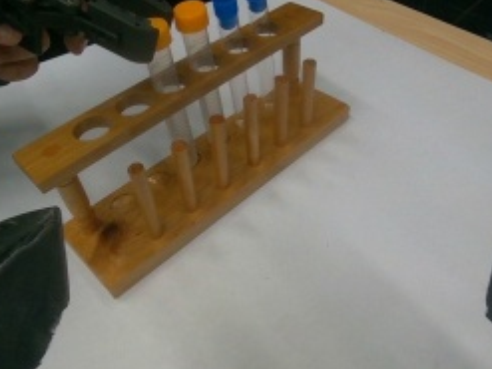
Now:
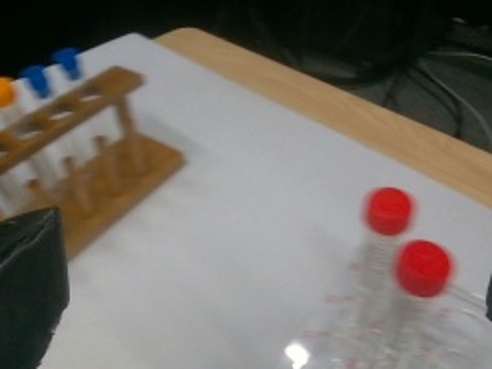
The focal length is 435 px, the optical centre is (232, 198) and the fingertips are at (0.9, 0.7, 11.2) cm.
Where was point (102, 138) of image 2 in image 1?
[271, 82]
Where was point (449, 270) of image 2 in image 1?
out of view
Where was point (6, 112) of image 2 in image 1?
[192, 40]
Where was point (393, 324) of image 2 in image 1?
out of view
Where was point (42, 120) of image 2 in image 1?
[221, 54]
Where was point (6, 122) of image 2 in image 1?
[190, 51]
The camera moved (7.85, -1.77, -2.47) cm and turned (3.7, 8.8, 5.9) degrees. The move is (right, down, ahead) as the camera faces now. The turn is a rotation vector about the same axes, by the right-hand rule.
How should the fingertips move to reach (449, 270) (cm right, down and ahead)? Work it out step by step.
Match in image 1: out of view, so can't triangulate
Estimated depth: about 16.0 cm
Right of the camera = (x - centre x) * depth / focal length = (449 - 232) * 16.0 / 435 = 8.0 cm
Down from the camera = (y - centre y) * depth / focal length = (270 - 198) * 16.0 / 435 = 2.6 cm
From the fingertips = (right, down, depth) - fingertips = (8.0, 2.6, 16.0) - (0.9, 0.7, 11.2) = (7.1, 1.9, 4.8) cm
If I closed now, would that point be between the fingertips? no
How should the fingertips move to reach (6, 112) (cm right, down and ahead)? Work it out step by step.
Match in image 1: (192, 40)
Lens distortion: small
With the camera's turn undone = (192, 40) rotated by (-3.7, -8.8, -5.9) degrees = (110, 75)
Shift in x = 110 - 6 = 104 px
Pixels from centre = 110 - 232 = -122 px
Depth = (focal length * move right - pixels from centre * move ahead) / shift = (435 * 7.85 - (-122) * (-2.47)) / 104 = (3414.75 - 301.34) / 104 = 3113.41 / 104 = 29.9 cm
Right of the camera = (x - centre x) * depth / focal length = (6 - 232) * 29.9 / 435 = -15.5 cm
Down from the camera = (y - centre y) * depth / focal length = (112 - 198) * 29.9 / 435 = -5.9 cm
From the fingertips = (right, down, depth) - fingertips = (-15.5, -5.9, 29.9) - (0.9, 0.7, 11.2) = (-16.4, -6.6, 18.7) cm
If I closed now, would that point be between the fingertips? no
